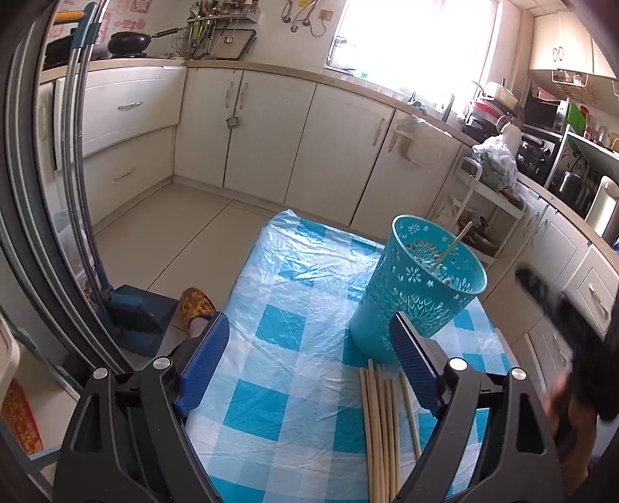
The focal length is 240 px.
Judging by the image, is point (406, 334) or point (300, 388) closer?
point (406, 334)

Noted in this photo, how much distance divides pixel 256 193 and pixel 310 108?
541mm

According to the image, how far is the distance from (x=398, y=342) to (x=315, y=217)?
3.957ft

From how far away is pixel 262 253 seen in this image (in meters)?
0.381

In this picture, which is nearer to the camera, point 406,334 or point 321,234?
point 406,334

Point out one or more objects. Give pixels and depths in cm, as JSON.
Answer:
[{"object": "teal holder", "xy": [416, 288], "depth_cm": 20.2}]

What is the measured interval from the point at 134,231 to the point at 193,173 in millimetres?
511

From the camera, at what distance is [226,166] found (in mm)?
1183

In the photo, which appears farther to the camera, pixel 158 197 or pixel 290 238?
pixel 158 197

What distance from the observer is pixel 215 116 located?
3.337 feet

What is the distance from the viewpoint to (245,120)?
1020mm

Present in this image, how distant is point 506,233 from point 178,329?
4.744ft

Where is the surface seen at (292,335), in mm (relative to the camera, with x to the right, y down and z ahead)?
(-19, 103, 282)

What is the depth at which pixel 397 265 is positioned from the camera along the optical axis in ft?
0.711

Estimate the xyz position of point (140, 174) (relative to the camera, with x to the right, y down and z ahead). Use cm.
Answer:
(-86.5, -39.7, 96.4)

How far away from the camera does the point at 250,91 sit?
93.0cm

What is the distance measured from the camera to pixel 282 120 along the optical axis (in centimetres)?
100.2

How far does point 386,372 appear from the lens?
27.0 centimetres
